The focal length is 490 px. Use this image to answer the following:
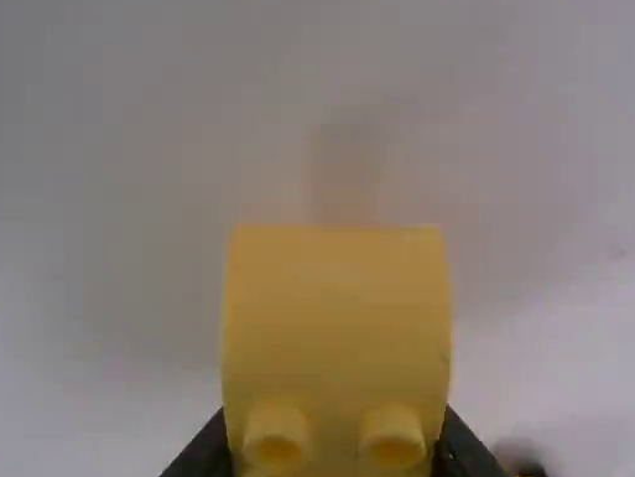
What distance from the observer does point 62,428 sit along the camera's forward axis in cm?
11.7

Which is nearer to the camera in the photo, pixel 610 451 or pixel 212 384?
pixel 212 384

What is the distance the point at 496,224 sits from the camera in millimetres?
100

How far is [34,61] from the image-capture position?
0.250ft

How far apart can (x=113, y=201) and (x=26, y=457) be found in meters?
0.077

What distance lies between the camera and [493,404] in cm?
12.9

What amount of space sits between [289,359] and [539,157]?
63 mm

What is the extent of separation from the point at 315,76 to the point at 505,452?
12.2cm

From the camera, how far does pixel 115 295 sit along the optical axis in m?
0.099

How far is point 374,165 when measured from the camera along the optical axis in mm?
91

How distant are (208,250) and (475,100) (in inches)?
2.27

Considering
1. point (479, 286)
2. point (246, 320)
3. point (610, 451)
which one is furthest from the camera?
point (610, 451)

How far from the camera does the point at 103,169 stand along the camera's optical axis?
3.38 inches

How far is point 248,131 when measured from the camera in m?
0.085

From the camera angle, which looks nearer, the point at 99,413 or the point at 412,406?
the point at 412,406

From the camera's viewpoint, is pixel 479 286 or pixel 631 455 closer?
pixel 479 286

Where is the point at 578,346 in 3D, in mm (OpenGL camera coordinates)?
(67, -28, -121)

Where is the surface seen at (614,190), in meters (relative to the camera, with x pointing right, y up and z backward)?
(0.062, 0.010, -0.098)

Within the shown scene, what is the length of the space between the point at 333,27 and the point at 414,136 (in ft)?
0.078

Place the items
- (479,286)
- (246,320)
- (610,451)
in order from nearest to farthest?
(246,320), (479,286), (610,451)

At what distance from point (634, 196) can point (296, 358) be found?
0.082m

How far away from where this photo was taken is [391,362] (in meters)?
0.066

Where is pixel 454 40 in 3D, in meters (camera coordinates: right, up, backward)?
(0.023, 0.033, -0.081)
